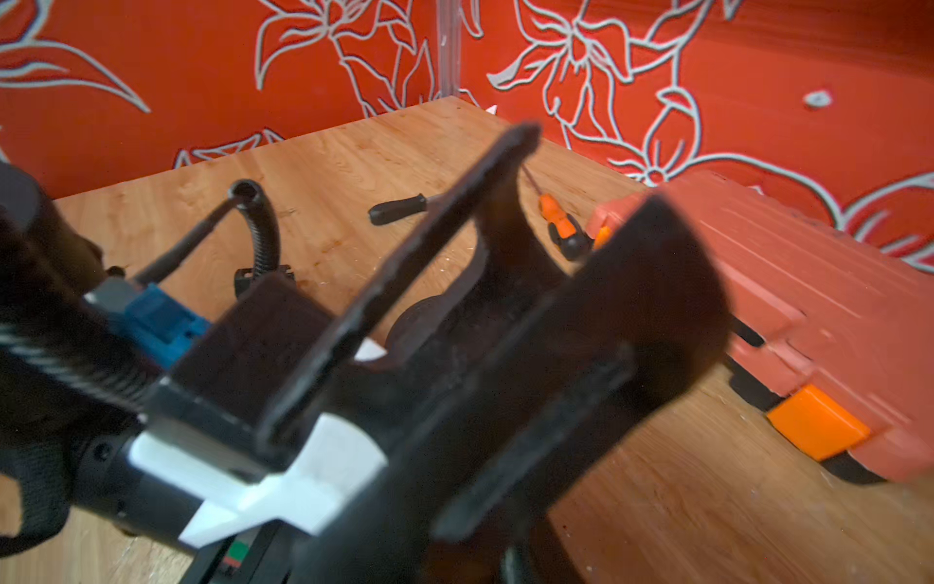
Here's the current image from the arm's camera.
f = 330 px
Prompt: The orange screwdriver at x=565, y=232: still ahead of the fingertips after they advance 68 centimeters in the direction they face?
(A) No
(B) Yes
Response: A

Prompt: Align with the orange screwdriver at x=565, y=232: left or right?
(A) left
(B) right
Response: B

